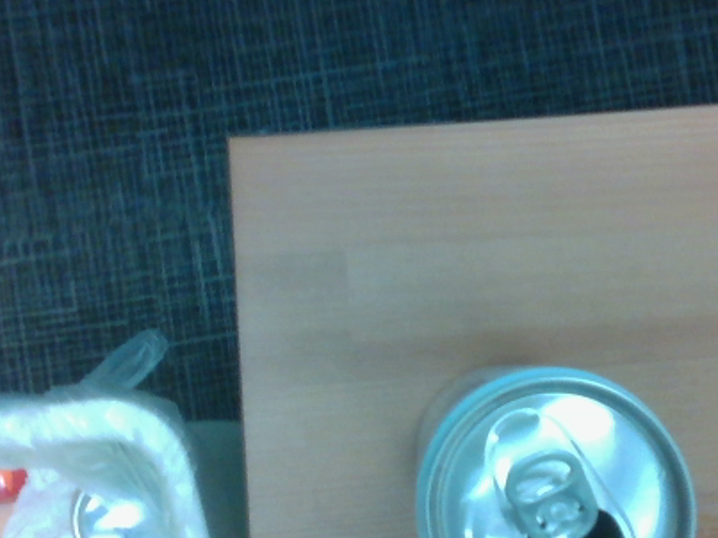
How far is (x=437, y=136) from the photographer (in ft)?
1.142

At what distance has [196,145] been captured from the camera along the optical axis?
804 mm

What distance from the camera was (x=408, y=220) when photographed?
34.8cm

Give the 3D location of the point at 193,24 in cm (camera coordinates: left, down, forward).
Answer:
(12.0, -17.9, 80.9)

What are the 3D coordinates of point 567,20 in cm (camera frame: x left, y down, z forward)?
(-15.2, -18.2, 78.8)

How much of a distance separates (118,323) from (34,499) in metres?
0.284

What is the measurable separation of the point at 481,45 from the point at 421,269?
18.83 inches

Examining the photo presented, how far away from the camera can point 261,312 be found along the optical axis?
34.9 cm

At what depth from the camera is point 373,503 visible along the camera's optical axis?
34.2 centimetres

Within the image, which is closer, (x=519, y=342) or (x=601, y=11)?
(x=519, y=342)

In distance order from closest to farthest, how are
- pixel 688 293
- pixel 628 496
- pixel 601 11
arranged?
pixel 628 496 < pixel 688 293 < pixel 601 11

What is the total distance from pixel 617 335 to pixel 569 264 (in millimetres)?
28

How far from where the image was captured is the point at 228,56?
805 mm

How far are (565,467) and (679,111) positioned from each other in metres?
0.142

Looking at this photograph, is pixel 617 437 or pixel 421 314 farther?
pixel 421 314

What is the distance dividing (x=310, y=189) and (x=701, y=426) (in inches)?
5.74

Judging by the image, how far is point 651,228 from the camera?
342 millimetres

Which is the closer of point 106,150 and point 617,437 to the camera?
point 617,437

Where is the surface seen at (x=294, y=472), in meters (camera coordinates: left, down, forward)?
(0.020, 0.065, 0.344)

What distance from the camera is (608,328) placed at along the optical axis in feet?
1.118

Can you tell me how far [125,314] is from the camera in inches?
31.77

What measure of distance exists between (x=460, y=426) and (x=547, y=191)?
0.381ft

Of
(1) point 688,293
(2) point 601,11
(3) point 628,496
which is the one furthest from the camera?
(2) point 601,11
